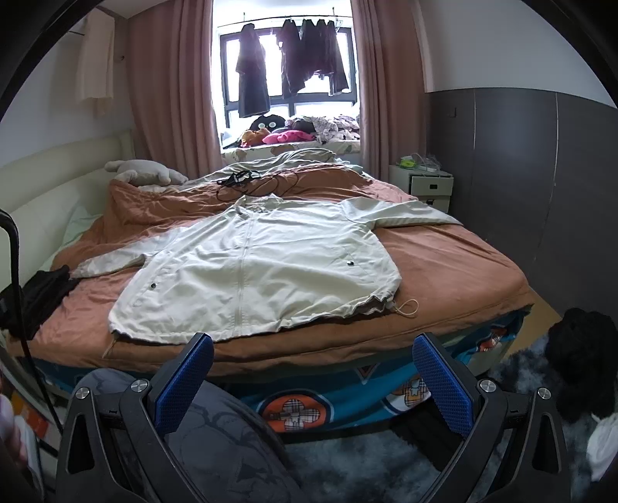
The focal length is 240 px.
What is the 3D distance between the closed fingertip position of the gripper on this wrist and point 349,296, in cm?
29.4

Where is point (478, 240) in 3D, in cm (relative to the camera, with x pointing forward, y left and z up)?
(59.7, -51.1, 7.9)

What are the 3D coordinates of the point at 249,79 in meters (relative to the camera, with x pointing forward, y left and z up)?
(1.670, 0.589, 1.745)

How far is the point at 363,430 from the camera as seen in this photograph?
55.8 cm

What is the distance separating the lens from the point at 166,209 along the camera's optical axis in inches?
39.03

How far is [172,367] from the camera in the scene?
0.252 feet

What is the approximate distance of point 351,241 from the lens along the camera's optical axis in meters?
0.607

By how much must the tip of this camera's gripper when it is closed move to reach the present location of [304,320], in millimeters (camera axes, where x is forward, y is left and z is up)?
(239, 13, -49)

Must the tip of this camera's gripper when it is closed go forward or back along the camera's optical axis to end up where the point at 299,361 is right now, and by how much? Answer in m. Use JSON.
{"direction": "forward", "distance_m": 0.237}

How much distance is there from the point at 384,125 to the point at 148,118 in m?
2.002

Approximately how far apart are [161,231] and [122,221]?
1.161 ft

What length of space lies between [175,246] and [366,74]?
1.861 meters

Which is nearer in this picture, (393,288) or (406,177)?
(393,288)

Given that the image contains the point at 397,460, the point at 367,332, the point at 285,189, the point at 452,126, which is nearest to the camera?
the point at 367,332

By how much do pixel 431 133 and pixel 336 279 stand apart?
2.065 metres

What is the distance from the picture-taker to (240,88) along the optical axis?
1697 mm

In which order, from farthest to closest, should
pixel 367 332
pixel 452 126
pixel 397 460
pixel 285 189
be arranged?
pixel 452 126 → pixel 285 189 → pixel 397 460 → pixel 367 332

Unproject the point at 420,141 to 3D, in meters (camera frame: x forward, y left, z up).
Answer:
(1.802, -1.000, 1.142)

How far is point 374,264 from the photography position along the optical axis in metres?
0.502

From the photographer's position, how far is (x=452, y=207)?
5.602ft

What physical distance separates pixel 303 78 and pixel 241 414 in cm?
246.0

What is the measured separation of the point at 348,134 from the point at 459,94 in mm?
1097

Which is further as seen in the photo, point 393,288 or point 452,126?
point 452,126

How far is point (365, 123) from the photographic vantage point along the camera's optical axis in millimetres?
1651

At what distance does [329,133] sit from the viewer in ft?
6.044

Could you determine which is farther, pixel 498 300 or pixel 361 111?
pixel 361 111

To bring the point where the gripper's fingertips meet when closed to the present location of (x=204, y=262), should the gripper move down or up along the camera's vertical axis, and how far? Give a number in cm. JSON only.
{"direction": "up", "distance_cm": 4.4}
